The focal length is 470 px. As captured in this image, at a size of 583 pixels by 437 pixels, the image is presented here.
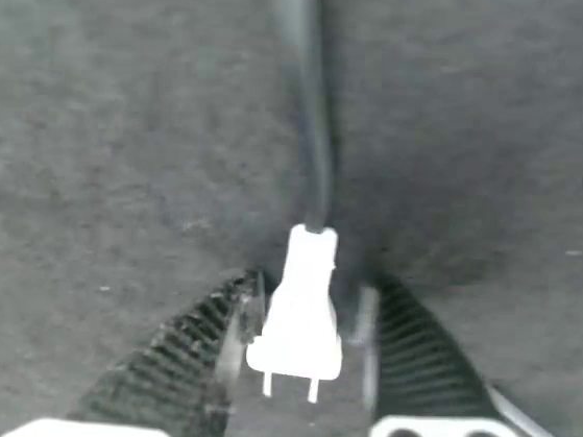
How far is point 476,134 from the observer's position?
83 millimetres

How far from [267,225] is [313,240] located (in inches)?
0.40

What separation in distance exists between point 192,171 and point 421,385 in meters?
0.060

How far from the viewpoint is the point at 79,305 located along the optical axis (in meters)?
0.123

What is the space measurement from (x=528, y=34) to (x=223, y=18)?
0.046 meters

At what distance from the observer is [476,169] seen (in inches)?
3.43

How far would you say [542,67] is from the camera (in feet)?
0.243

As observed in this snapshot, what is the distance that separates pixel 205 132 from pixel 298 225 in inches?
1.08

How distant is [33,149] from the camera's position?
0.093 metres

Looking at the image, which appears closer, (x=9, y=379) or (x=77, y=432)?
(x=77, y=432)

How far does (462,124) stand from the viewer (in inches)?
3.22

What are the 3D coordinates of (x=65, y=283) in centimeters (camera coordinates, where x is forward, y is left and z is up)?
(11.8, 5.6, -1.6)

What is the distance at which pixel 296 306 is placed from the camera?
4.21 inches

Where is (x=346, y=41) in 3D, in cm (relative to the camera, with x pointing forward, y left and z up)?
(7.4, -0.9, 2.8)

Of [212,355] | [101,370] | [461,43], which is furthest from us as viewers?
[101,370]

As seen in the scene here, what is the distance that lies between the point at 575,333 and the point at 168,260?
3.86 inches

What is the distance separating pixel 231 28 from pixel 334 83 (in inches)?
0.74

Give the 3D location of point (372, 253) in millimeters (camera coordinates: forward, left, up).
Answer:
(103, -18, -8)

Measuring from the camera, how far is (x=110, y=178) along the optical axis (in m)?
0.096

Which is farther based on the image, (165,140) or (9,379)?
(9,379)

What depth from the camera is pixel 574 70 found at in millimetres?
74

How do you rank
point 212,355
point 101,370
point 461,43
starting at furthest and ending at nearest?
point 101,370
point 212,355
point 461,43

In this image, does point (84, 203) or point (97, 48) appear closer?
point (97, 48)
